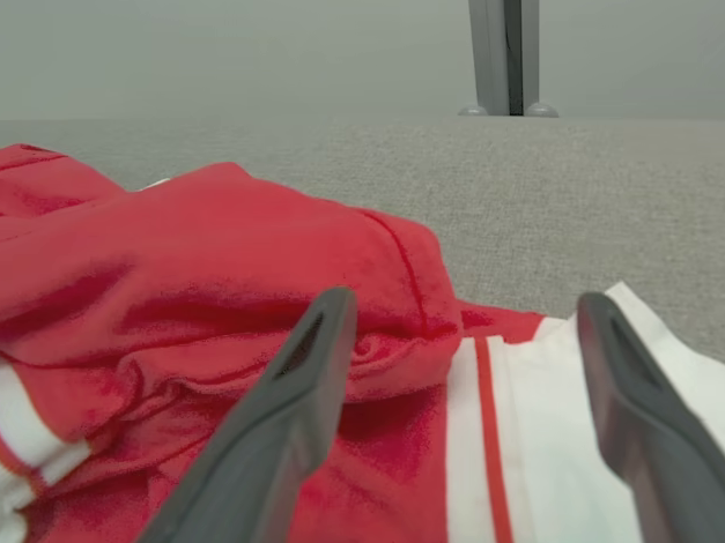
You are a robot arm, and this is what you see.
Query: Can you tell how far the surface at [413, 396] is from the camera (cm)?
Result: 14.7
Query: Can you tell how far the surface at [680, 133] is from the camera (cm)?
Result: 29.2
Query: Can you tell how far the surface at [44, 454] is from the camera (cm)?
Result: 14.9
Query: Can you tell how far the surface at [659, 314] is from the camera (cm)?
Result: 17.6
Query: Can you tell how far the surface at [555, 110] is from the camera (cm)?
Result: 61.4
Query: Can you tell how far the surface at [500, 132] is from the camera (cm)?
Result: 32.5
